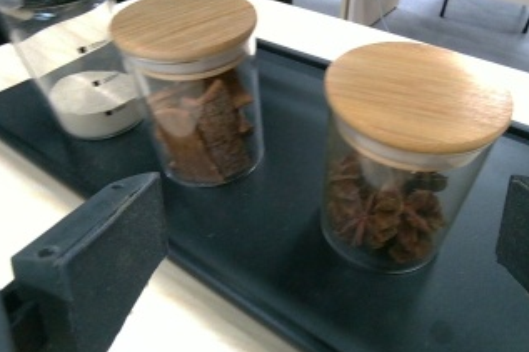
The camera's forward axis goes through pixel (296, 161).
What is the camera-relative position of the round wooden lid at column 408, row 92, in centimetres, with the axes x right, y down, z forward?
(4.0, -2.5, 12.9)
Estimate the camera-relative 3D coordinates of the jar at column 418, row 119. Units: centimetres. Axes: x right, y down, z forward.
(4.0, -1.4, 11.8)
